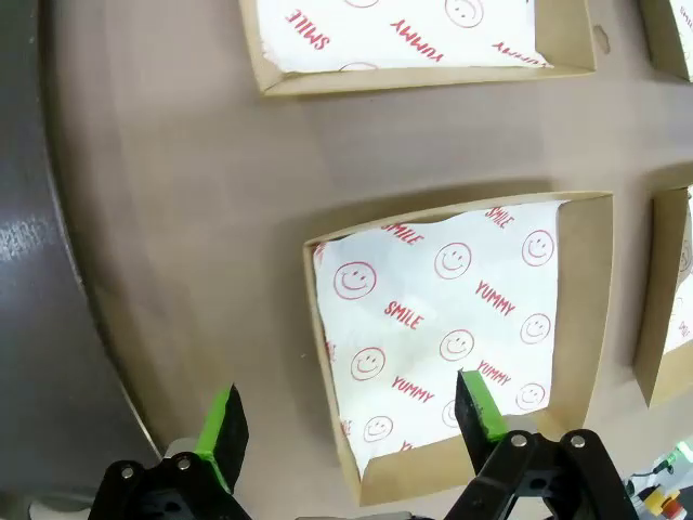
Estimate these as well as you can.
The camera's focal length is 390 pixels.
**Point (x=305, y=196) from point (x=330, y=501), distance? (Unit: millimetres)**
around 180 millimetres

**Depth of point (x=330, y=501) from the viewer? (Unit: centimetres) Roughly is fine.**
around 21 centimetres

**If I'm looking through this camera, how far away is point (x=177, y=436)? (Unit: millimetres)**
around 184 millimetres

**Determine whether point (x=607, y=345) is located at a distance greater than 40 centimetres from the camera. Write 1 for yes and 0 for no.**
0

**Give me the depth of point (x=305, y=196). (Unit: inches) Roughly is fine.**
around 6 inches

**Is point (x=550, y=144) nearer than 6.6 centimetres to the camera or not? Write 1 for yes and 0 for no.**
0

